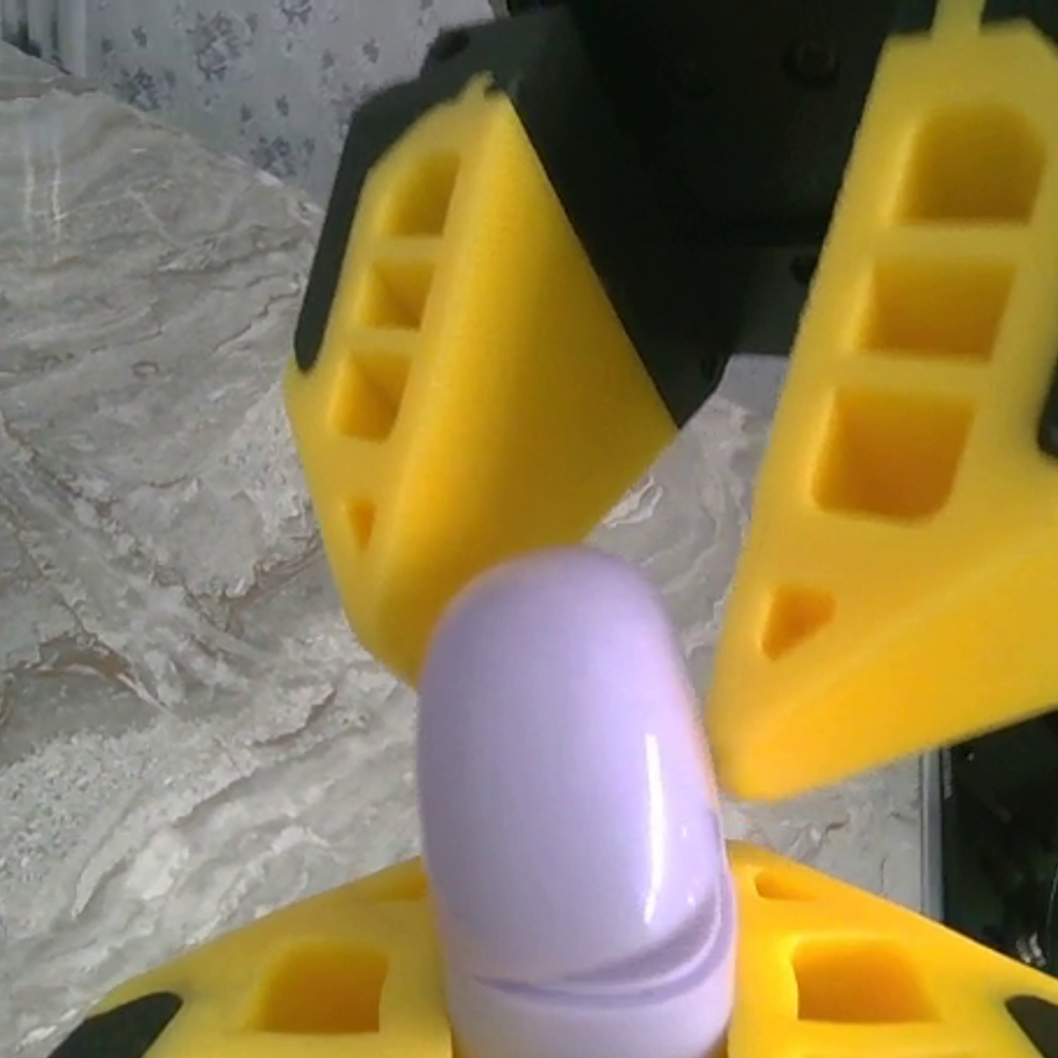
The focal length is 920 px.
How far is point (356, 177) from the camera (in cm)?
10.9
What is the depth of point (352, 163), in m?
0.11
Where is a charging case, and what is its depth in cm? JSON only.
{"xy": [566, 791], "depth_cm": 5.4}
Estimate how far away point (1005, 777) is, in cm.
43.5
